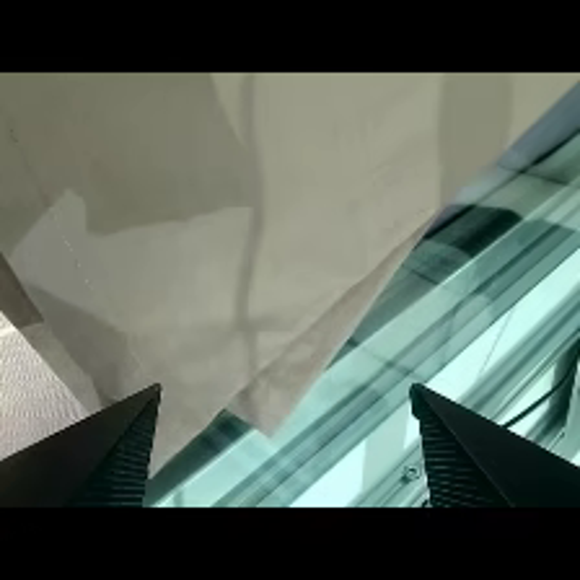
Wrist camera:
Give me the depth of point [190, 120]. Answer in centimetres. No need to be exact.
18 centimetres.

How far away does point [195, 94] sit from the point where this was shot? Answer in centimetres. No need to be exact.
Depth: 18 centimetres.

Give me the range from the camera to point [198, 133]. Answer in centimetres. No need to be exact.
It's about 19 centimetres away.

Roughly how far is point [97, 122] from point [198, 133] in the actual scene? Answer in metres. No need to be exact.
The distance is about 0.03 metres.

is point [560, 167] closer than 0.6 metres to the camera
yes

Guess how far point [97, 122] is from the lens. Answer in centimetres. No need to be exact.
Looks like 16 centimetres.

